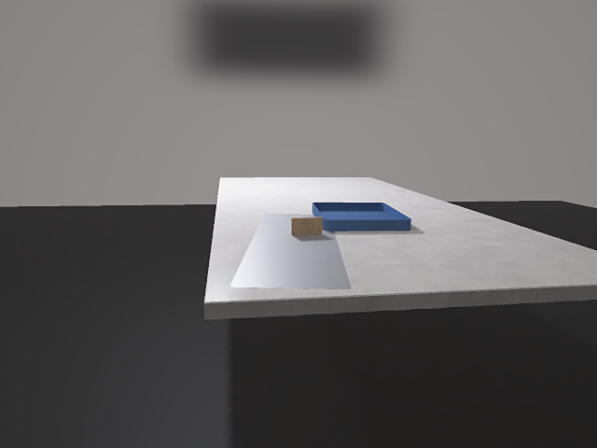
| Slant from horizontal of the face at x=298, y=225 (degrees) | 90 |
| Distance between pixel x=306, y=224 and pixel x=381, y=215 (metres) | 0.357 |
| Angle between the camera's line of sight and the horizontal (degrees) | 12 |
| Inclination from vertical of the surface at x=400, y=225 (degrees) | 1 |
